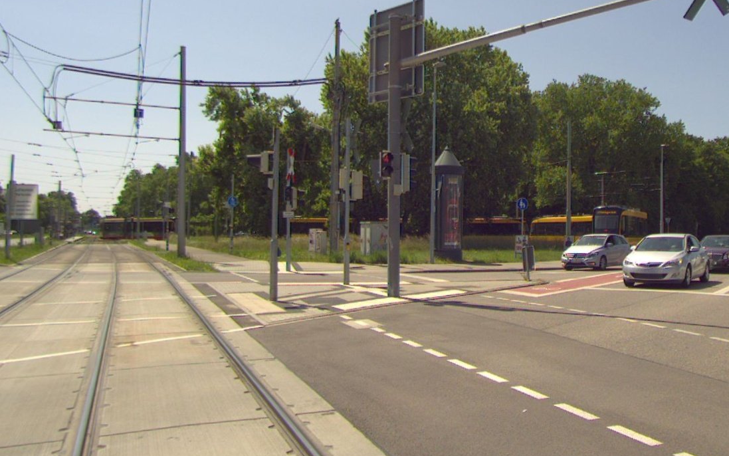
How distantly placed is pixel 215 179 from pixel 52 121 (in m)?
30.6

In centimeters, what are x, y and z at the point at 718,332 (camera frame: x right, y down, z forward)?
(510, 146, 895)

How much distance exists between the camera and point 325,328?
970 centimetres

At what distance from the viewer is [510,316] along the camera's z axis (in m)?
10.7

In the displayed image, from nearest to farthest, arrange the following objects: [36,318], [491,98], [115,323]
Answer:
[115,323] → [36,318] → [491,98]

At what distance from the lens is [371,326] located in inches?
383

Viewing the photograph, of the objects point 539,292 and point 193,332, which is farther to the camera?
point 539,292

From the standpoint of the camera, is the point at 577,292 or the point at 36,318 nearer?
the point at 36,318

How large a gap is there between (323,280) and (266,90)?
39743 mm

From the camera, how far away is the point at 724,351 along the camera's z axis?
762 cm

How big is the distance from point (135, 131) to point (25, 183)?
20.6m

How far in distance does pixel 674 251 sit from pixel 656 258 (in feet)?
2.03

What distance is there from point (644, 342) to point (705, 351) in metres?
0.82

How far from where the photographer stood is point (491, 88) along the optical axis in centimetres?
5241

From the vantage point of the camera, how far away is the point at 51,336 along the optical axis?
9.63 m

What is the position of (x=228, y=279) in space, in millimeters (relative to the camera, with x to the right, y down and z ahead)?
(-3685, 1360, 18698)

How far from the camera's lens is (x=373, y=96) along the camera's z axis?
52.0ft

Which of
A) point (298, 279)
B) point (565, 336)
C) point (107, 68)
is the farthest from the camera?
point (107, 68)

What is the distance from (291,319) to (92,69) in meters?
20.8

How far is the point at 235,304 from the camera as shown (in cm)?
1314

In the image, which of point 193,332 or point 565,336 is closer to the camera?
point 565,336

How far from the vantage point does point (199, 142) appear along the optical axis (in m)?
59.2

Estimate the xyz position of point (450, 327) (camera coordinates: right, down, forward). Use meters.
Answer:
(1.28, 1.40, 9.59)
